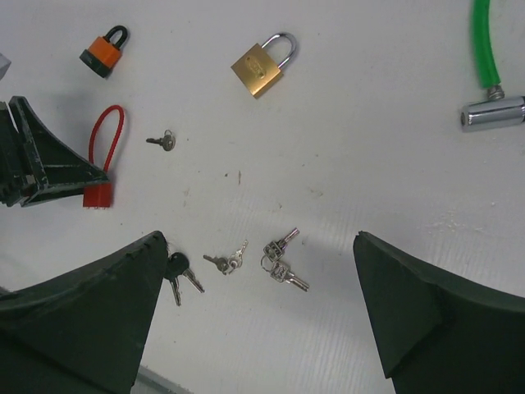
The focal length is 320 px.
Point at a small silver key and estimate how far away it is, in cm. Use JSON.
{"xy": [166, 141], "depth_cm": 38.3}
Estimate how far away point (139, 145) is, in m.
0.399
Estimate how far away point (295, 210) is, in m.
0.319
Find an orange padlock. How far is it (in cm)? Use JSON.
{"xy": [102, 55], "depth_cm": 41.7}
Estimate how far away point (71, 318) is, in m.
0.075
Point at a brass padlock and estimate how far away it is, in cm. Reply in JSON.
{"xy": [256, 69], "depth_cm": 33.6}
